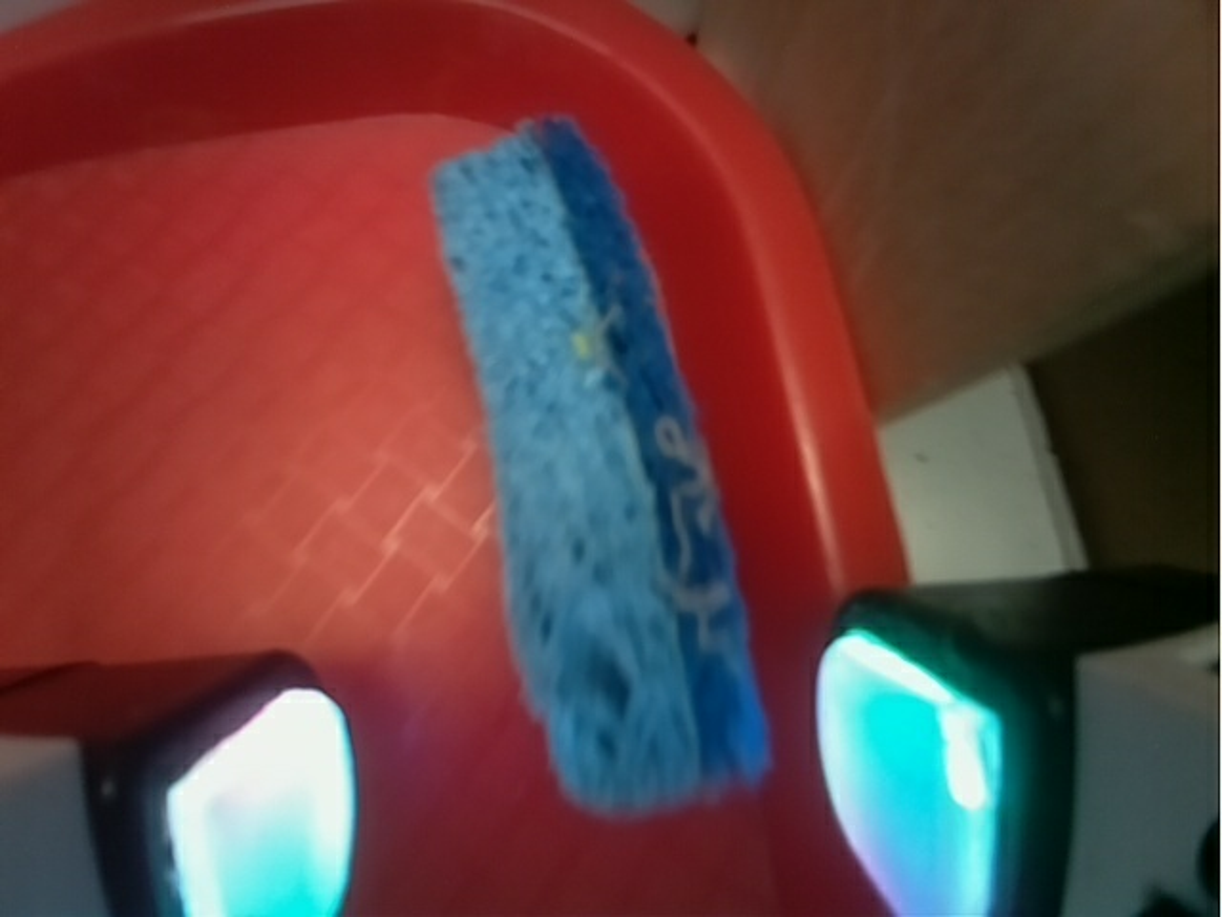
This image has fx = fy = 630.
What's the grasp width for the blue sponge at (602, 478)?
0.019 meters
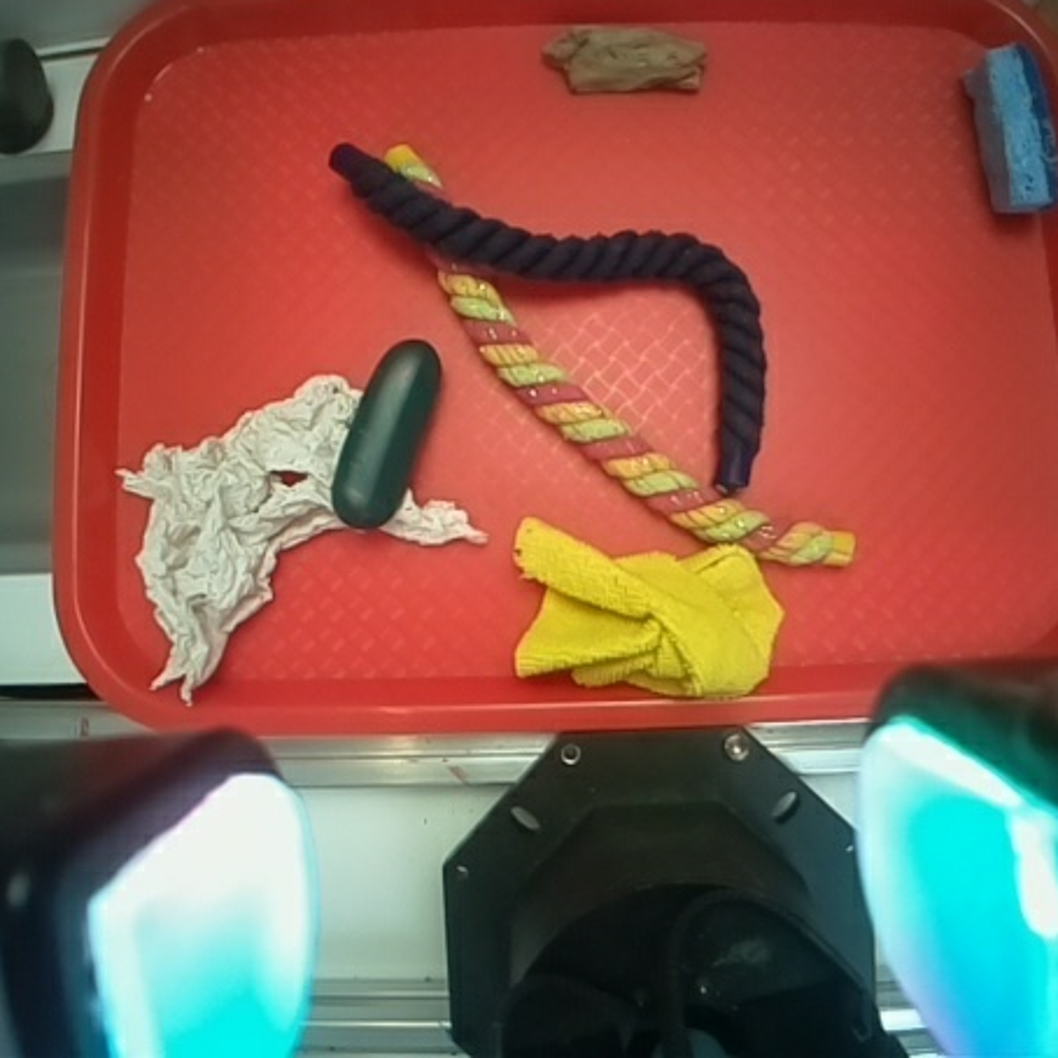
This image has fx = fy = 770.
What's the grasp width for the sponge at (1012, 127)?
0.028 meters
